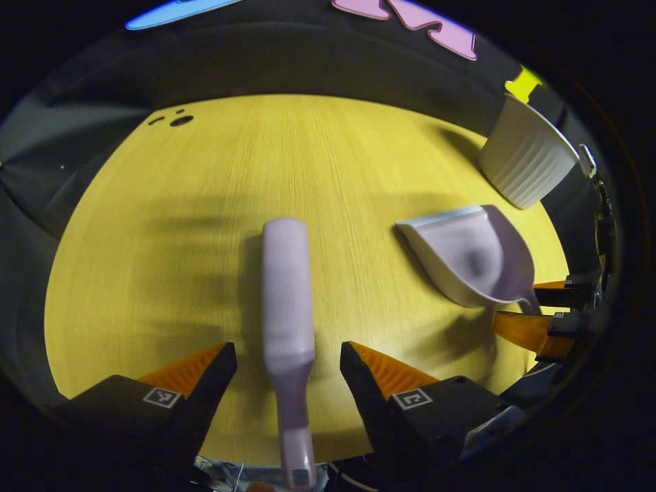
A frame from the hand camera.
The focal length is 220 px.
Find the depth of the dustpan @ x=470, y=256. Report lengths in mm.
235 mm.
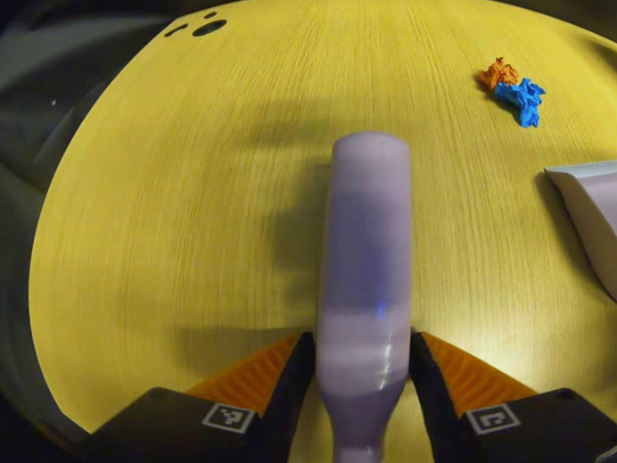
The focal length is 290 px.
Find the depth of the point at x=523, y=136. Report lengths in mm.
162 mm.
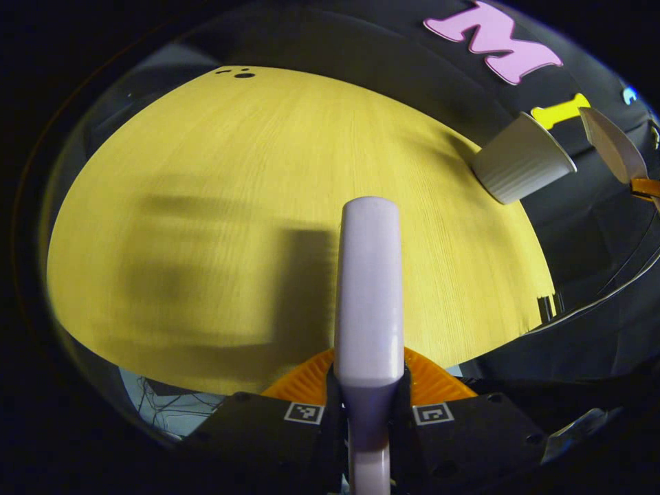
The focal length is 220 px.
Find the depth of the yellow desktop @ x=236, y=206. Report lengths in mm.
183 mm.
